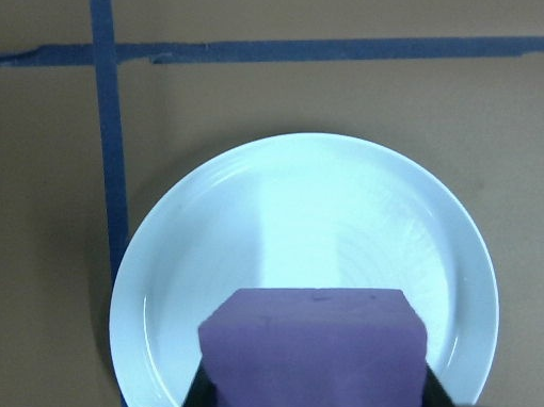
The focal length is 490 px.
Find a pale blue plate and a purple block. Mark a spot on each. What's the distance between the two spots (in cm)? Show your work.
Pale blue plate: pixel (251, 255), depth ~ 24.2 cm
Purple block: pixel (314, 355), depth ~ 13.1 cm
Offset across the image ~ 2.6 cm
Depth offset = 24.2 - 13.1 = 11.1 cm
Straight-line distance = sqrt(offset across the image**2 + depth offset**2) = sqrt(2.6**2 + 11.1**2) = 11.4 cm
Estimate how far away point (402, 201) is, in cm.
24.1
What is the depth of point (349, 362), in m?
0.131
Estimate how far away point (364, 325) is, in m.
0.130
